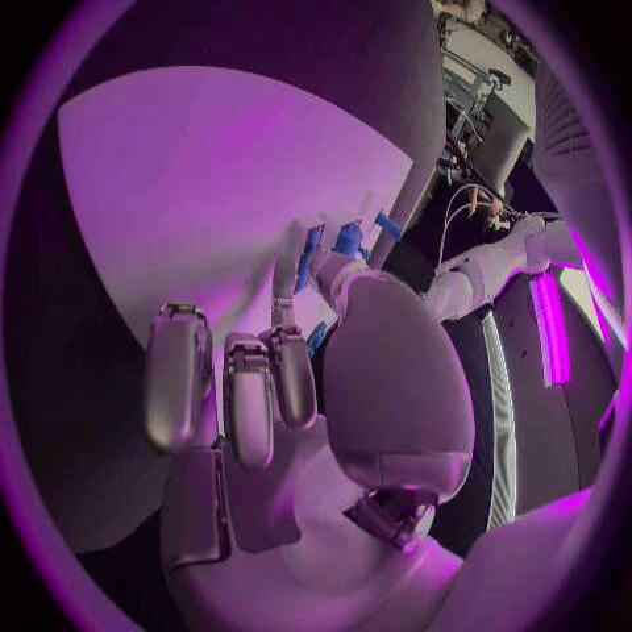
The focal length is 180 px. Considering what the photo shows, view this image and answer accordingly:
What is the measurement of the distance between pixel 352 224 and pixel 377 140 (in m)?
0.078

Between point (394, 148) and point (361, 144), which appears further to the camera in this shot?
point (394, 148)

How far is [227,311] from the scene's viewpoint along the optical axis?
120mm

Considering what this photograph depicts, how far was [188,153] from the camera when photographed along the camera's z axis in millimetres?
48

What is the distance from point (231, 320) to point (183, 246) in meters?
0.068

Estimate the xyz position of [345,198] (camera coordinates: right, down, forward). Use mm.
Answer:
(33, -91, 156)

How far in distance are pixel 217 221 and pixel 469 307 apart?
47.3 centimetres

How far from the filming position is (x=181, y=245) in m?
0.067

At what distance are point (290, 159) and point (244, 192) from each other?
0.106ft

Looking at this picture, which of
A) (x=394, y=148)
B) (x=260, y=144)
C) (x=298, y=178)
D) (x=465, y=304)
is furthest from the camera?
(x=465, y=304)

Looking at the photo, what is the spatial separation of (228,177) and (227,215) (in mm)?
16

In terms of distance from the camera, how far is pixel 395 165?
0.646 feet

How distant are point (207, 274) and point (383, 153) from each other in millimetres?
201

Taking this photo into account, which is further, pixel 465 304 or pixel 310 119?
pixel 465 304

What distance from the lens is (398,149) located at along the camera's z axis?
0.580 feet

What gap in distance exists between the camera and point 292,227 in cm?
12.5

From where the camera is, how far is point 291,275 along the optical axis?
0.165m

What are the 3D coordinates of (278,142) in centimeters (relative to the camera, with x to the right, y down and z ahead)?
(-1.7, -7.2, 7.5)

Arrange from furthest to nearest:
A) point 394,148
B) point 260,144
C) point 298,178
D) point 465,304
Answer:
point 465,304
point 394,148
point 298,178
point 260,144

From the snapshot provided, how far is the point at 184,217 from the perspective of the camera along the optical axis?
62 mm

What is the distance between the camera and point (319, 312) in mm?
314

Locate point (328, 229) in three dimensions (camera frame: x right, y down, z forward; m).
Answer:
(0.014, -0.055, 0.136)

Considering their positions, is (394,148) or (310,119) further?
(394,148)
